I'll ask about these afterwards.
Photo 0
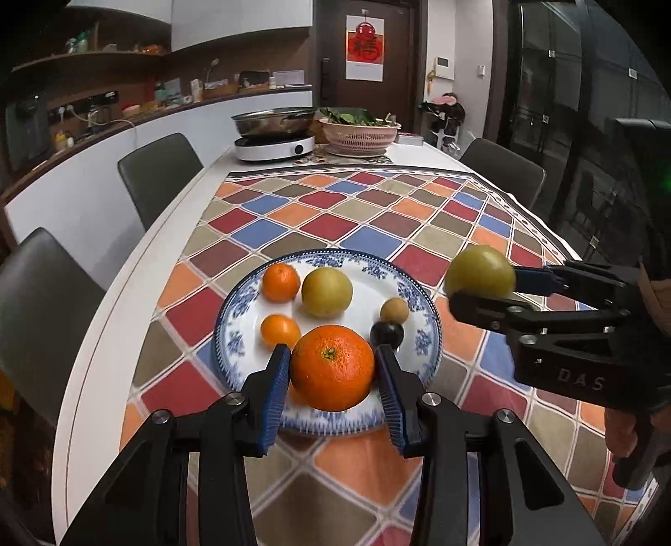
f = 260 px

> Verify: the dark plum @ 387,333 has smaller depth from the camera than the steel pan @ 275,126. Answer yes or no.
Yes.
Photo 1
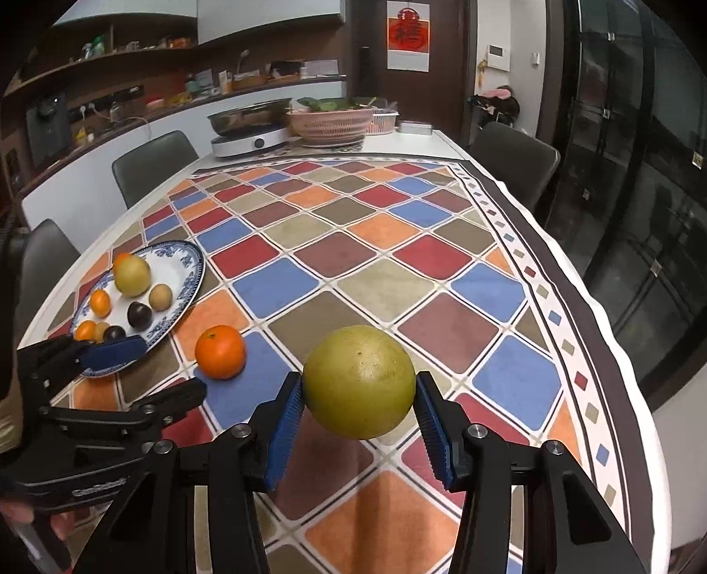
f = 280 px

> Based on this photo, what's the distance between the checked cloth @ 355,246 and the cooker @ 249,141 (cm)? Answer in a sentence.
The estimated distance from the cooker @ 249,141 to the checked cloth @ 355,246 is 55.7 cm.
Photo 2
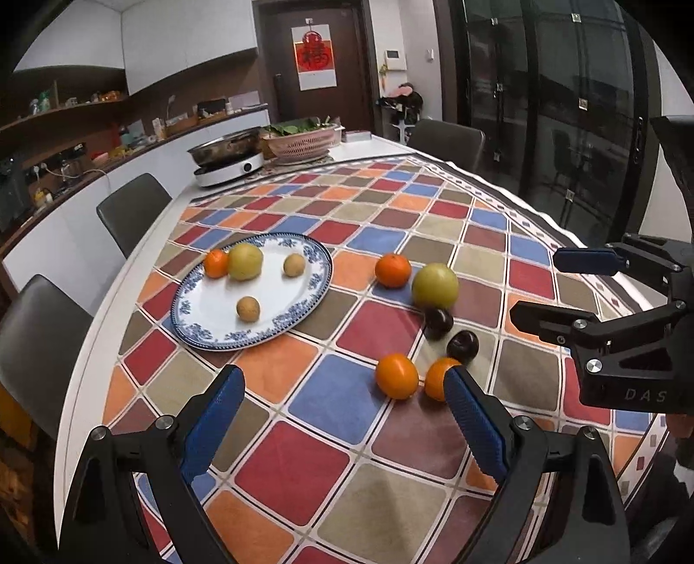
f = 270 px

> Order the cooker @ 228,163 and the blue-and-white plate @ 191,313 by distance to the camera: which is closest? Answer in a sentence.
Between the cooker @ 228,163 and the blue-and-white plate @ 191,313, the one more in the foreground is the blue-and-white plate.
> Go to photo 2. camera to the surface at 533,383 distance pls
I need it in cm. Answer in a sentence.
The camera sees the surface at 533,383 at a depth of 18.4 cm.
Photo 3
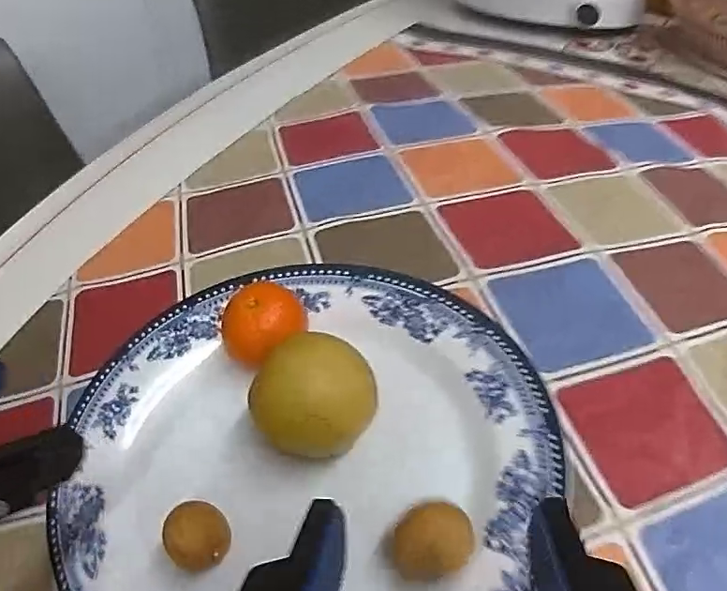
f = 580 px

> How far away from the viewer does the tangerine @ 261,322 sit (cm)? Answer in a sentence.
The distance between the camera and the tangerine @ 261,322 comes out to 24.8 cm.
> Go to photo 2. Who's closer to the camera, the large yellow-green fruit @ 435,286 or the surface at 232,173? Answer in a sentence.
The large yellow-green fruit @ 435,286 and the surface at 232,173 differ in depth, and the closer of them is the large yellow-green fruit @ 435,286.
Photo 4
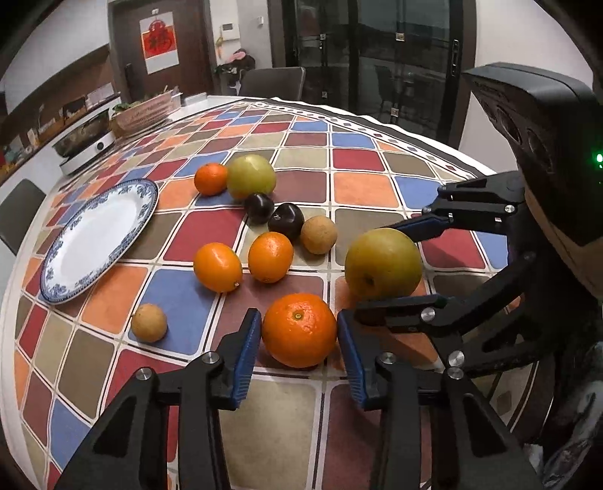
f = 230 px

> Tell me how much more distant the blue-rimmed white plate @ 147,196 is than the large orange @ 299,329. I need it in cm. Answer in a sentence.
The blue-rimmed white plate @ 147,196 sits deeper in the scene than the large orange @ 299,329, by 13.4 cm.
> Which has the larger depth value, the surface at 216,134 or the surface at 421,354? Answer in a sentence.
Out of the surface at 216,134 and the surface at 421,354, the one further from the camera is the surface at 216,134.
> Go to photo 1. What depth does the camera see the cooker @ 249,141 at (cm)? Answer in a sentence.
Relative to the camera, the cooker @ 249,141 sits at a depth of 63.8 cm.
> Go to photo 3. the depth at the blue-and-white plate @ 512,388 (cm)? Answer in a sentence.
From where the picture was taken, the blue-and-white plate @ 512,388 is about 23.3 cm away.
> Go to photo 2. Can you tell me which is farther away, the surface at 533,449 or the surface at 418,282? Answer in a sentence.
Between the surface at 533,449 and the surface at 418,282, the object deeper in the scene is the surface at 418,282.
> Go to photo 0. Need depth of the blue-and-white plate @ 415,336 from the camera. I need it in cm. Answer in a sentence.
The depth of the blue-and-white plate @ 415,336 is 23.0 cm.
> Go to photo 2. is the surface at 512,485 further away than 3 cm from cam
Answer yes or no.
Yes.
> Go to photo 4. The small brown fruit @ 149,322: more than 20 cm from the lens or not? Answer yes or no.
No.
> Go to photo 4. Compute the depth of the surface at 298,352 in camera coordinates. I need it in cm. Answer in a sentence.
The scene depth at the surface at 298,352 is 10.3 cm.
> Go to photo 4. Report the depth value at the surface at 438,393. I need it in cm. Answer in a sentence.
The distance between the lens and the surface at 438,393 is 5.9 cm.
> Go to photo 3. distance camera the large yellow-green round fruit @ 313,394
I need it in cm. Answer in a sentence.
Measured from the camera, the large yellow-green round fruit @ 313,394 is 20.7 cm away.
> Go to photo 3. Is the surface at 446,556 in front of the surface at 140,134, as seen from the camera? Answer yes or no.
Yes.
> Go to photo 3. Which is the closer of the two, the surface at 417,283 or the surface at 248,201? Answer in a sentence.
Between the surface at 417,283 and the surface at 248,201, the one closer to the camera is the surface at 417,283.
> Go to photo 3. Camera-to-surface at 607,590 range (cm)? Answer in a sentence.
The distance between the lens and the surface at 607,590 is 8.1 cm.
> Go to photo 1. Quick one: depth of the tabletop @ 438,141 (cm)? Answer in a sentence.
The distance between the lens and the tabletop @ 438,141 is 78.4 cm.
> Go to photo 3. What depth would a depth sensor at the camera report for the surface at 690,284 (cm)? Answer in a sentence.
The surface at 690,284 is at a depth of 28.7 cm.
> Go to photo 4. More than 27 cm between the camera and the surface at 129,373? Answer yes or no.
No.
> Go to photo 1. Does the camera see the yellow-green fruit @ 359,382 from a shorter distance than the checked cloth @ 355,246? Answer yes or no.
Yes.
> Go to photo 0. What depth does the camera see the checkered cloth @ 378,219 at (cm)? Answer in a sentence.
The z-distance from the camera to the checkered cloth @ 378,219 is 40.8 cm.
